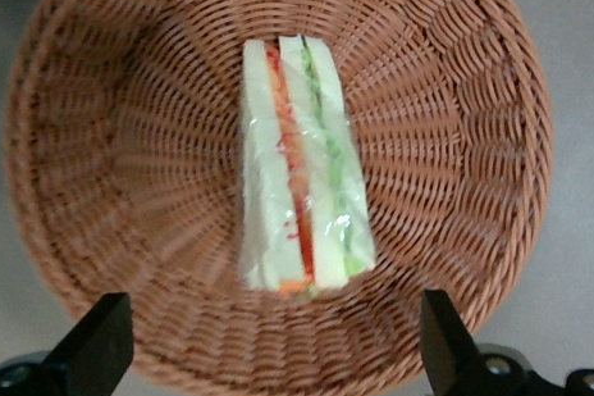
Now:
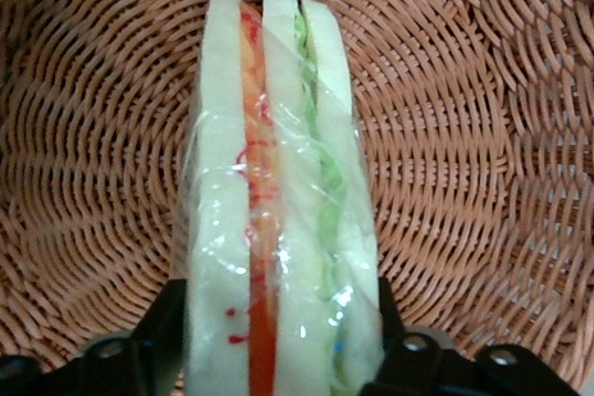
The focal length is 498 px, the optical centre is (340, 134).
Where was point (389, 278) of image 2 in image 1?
[383, 223]
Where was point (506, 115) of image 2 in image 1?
[456, 102]
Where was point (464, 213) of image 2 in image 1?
[432, 174]
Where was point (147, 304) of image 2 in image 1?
[219, 252]
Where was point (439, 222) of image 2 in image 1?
[415, 181]
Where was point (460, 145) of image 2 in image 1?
[425, 126]
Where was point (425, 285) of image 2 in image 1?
[409, 226]
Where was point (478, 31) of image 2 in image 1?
[430, 45]
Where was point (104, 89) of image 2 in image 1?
[178, 109]
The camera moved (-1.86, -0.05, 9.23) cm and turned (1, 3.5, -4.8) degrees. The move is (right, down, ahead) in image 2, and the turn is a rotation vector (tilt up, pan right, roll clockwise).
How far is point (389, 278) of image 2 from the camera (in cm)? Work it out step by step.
Same point in image 1: (383, 223)
Lens distortion: small
Without the rotation = (383, 223) rotated by (-1, -3.5, 4.8) degrees = (345, 234)
Parallax in x = 345 - 389 = -44 px
Pixels from centre = 345 - 340 = 5 px
Depth = (focal length × move right - pixels from centre × move ahead) / parallax = (498 × (-1.86) - 5 × 9.23) / (-44) = (-926.28 - 46.15) / (-44) = -972.43 / (-44) = 22.1 cm
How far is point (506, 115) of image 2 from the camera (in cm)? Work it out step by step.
Same point in image 1: (456, 102)
Lens distortion: small
Without the rotation = (456, 102) rotated by (-1, -3.5, 4.8) degrees = (426, 119)
Parallax in x = 426 - 506 = -80 px
Pixels from centre = 426 - 340 = 86 px
Depth = (focal length × move right - pixels from centre × move ahead) / parallax = (498 × (-1.86) - 86 × 9.23) / (-80) = (-926.28 - 793.78) / (-80) = -1720.06 / (-80) = 21.5 cm
